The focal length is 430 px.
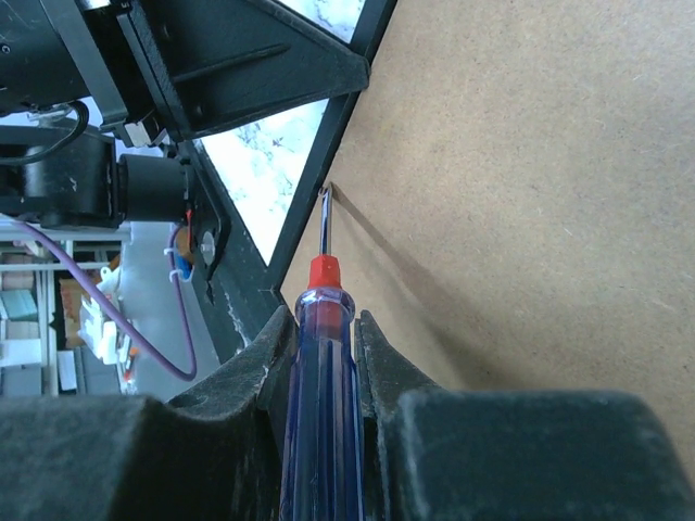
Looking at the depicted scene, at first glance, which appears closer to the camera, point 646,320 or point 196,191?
point 646,320

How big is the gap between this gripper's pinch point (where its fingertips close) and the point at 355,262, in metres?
0.055

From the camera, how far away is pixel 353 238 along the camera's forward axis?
200 mm

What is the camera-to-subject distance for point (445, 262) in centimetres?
15.5

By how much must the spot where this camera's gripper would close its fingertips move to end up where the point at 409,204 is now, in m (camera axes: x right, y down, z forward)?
(0.029, -0.043, 0.020)

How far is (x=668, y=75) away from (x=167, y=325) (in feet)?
1.810

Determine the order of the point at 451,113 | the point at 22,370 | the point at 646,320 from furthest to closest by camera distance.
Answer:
the point at 22,370, the point at 451,113, the point at 646,320

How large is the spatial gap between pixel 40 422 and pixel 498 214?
0.129 m

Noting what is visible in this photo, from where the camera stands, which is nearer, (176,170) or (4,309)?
(176,170)

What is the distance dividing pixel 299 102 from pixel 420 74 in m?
0.055

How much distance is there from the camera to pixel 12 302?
2268 millimetres

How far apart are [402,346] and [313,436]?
88mm

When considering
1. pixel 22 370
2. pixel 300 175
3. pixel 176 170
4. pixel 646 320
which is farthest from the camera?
pixel 22 370

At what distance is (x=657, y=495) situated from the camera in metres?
0.031

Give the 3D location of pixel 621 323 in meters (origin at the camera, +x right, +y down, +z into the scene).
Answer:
(0.070, 0.016, 0.108)

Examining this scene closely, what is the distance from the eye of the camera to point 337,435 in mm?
94

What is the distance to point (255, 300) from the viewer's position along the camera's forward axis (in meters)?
0.316

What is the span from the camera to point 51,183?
31.6 cm

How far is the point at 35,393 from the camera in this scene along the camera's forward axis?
1.803 m

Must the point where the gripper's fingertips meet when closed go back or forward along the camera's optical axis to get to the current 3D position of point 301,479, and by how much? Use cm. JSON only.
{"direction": "back", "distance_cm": 6.4}

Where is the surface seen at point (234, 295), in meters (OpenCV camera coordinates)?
(-0.096, 0.026, 0.348)

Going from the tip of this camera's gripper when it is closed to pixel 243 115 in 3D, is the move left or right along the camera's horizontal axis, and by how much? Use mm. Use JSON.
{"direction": "left", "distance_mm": 40}

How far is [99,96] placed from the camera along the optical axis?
151 mm

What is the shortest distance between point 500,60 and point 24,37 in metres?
0.162

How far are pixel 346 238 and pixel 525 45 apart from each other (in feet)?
0.357

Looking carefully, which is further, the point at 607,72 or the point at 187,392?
the point at 607,72

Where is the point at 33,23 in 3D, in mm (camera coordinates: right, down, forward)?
(-109, -83, 145)
